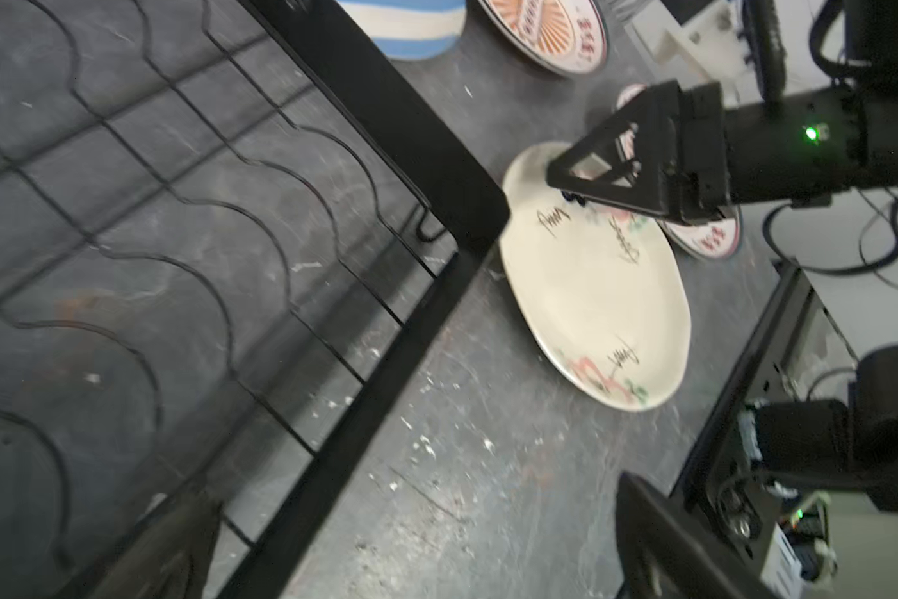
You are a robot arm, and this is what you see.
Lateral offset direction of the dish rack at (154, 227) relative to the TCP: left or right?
left

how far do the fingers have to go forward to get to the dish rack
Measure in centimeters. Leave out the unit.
11.7

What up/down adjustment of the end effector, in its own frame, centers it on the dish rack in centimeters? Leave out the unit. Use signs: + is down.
-0.6

